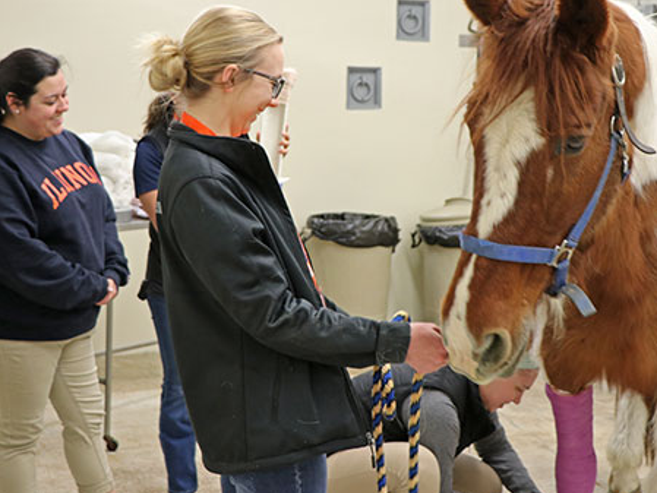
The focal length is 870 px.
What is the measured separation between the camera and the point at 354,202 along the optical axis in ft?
17.2

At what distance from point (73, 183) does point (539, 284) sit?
1.59 meters

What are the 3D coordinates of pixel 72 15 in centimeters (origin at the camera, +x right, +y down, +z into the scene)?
(-136, -123, 457)

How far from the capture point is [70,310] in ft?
8.23

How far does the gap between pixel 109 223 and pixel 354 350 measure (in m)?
1.69

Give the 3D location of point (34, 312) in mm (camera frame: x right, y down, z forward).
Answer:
(-822, 183, 2436)

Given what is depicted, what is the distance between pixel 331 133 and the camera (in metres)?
5.13

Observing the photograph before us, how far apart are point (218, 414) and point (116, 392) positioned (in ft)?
9.98

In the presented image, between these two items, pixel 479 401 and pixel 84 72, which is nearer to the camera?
pixel 479 401

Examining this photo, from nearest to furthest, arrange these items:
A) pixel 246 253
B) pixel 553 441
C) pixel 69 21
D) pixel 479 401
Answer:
pixel 246 253, pixel 479 401, pixel 553 441, pixel 69 21

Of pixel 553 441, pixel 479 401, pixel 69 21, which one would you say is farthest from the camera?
pixel 69 21

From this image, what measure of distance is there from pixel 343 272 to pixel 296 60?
1.27 meters

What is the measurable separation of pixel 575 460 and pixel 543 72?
1.13 meters

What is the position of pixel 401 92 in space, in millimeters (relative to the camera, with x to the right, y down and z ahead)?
(446, -937, 5240)

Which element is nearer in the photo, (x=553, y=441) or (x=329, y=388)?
(x=329, y=388)

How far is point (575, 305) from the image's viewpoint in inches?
64.6

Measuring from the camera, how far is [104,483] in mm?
2678

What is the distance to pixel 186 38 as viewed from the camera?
1504 millimetres

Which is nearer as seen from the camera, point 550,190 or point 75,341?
point 550,190

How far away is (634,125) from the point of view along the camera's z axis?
1.60 metres

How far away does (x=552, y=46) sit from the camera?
4.63 feet

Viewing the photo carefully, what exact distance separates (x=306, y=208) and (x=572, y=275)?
3.61 m

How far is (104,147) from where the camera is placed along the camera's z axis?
419 centimetres
